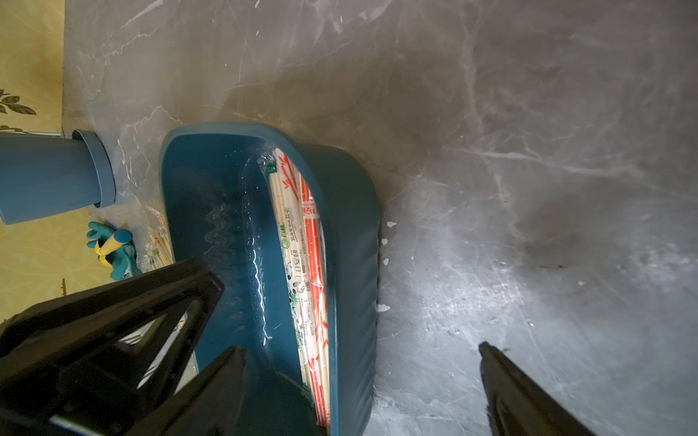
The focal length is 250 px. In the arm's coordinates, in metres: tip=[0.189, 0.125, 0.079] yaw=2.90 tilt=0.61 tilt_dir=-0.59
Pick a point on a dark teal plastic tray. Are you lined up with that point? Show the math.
Dark teal plastic tray: at (221, 221)
Where the gripper would land if lowered straight down: (420, 276)
Error right in the picture ≈ -0.169 m
Error up in the picture ≈ 0.013 m
Picture right, in the arm's axes = (cos(yaw), sin(yaw)) = (cos(2.90), sin(2.90)) = (-0.971, 0.239)
Picture up, in the arm's axes = (-sin(yaw), cos(yaw)) = (-0.239, -0.971)
Move = error right · picture right + error up · picture up = -0.169 · (-0.971, 0.239) + 0.013 · (-0.239, -0.971) = (0.161, -0.053) m
Goal = tip + move = (0.189, 0.125) + (0.161, -0.053) = (0.350, 0.072) m
Distance to move = √(0.161² + (-0.053)²) = 0.169 m
Lined up (within 0.02 m)? 0.169 ≥ 0.02, so no
